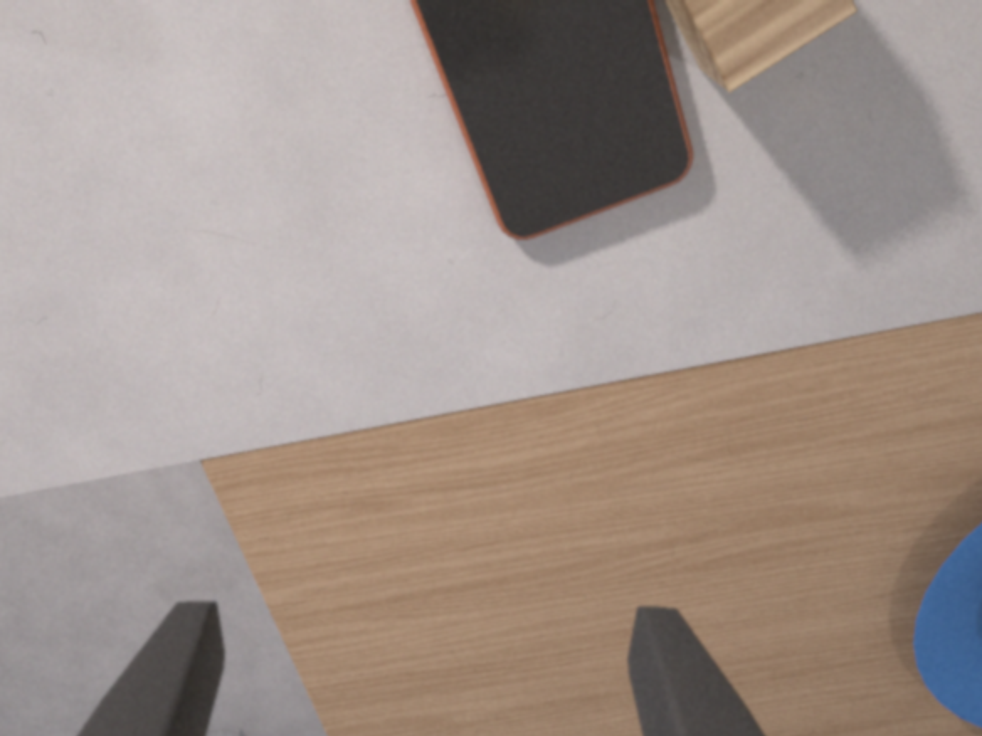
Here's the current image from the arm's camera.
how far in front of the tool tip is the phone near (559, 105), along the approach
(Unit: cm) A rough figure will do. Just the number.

22

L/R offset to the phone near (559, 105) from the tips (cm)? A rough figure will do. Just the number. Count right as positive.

4

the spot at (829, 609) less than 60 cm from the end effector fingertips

Yes.

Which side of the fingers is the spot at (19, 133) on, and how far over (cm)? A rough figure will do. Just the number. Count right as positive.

-15

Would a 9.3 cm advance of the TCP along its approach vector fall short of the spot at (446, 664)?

Yes.

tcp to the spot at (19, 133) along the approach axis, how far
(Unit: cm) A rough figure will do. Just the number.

23

